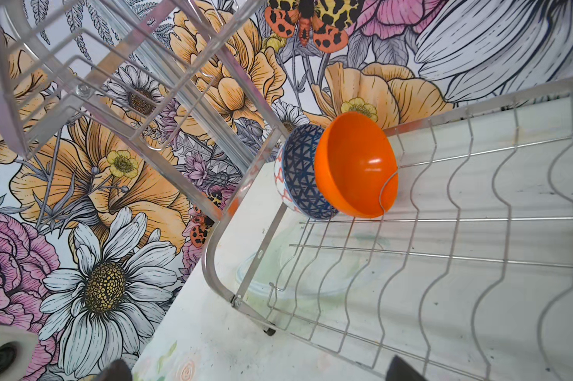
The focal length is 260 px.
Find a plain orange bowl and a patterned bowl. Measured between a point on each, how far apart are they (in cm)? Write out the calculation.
Plain orange bowl: pixel (355, 157), depth ≈ 30.7 cm
Patterned bowl: pixel (301, 194), depth ≈ 30.6 cm
Difference across the image ≈ 7.7 cm
Depth difference = 30.7 - 30.6 = 0.1 cm
Straight-line distance = √(difference across the image² + depth difference²) = √(7.7² + 0.1²) = 7.7 cm
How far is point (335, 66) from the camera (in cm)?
41.5
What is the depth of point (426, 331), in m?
0.24
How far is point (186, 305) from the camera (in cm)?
55.1
